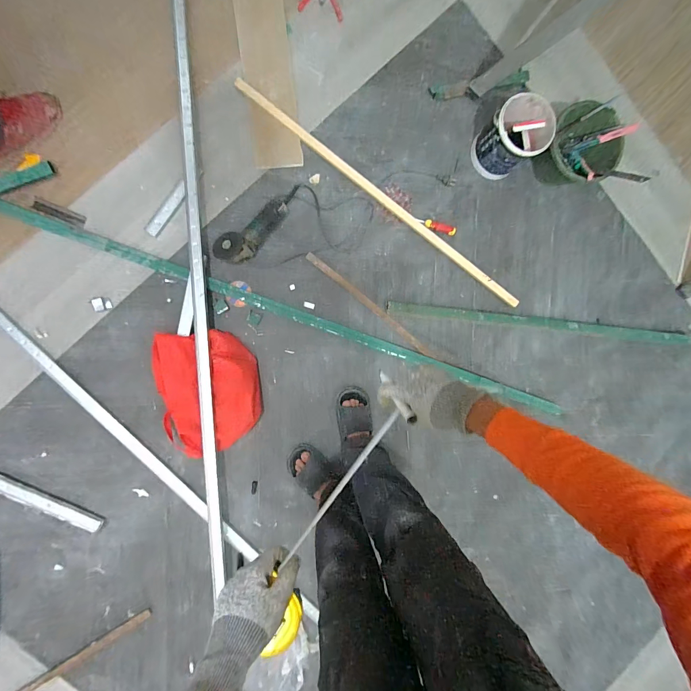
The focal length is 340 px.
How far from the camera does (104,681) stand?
122.0 centimetres

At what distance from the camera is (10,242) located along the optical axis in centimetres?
103.3

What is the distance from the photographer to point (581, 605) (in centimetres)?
143.8

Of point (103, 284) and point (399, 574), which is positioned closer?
point (399, 574)

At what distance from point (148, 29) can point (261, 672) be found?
81.05 inches

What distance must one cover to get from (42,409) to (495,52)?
1.972 m

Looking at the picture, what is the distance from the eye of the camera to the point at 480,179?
1244 millimetres

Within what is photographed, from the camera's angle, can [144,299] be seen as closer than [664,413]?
Yes

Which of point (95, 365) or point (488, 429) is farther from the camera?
point (95, 365)

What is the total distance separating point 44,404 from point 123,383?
251mm

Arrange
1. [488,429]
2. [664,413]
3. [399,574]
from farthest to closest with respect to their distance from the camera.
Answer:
[664,413] → [399,574] → [488,429]

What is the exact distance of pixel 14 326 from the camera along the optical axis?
105.1 cm

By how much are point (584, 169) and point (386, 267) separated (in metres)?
0.717

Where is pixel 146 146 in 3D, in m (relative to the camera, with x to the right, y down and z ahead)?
(-0.625, -0.623, 1.075)

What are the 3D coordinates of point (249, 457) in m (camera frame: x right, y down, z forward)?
(-0.334, 0.390, 1.189)

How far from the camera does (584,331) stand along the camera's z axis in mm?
1326

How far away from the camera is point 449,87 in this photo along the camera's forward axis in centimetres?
122.4

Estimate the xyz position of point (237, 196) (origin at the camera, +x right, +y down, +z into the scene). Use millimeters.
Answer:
(-358, -495, 1138)

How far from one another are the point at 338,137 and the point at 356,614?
132.3cm

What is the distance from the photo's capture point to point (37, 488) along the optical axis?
3.549ft

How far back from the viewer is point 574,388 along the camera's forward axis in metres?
1.374

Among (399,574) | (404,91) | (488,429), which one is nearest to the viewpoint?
(488,429)

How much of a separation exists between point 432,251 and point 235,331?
0.742 m
